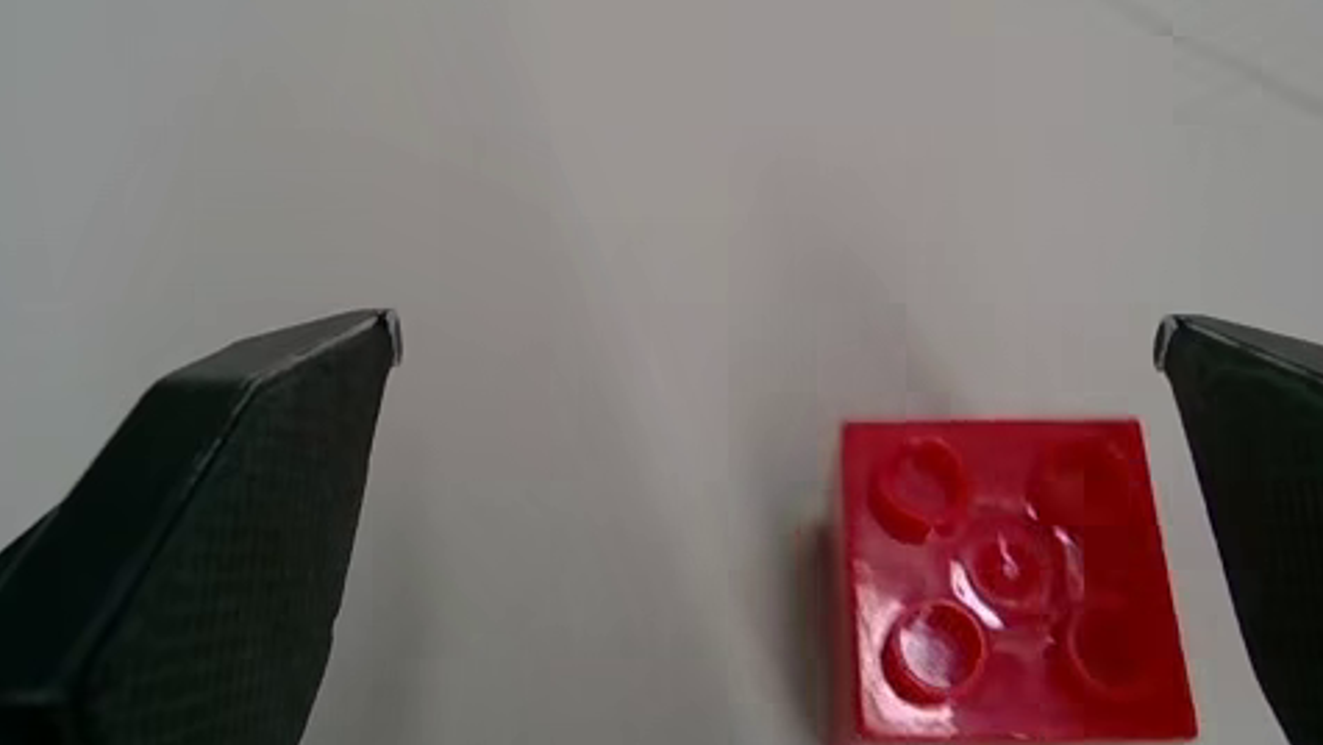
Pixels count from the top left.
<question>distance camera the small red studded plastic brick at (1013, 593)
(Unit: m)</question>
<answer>Approx. 0.108 m.</answer>
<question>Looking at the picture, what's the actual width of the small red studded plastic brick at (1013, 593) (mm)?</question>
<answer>Approx. 32 mm.</answer>
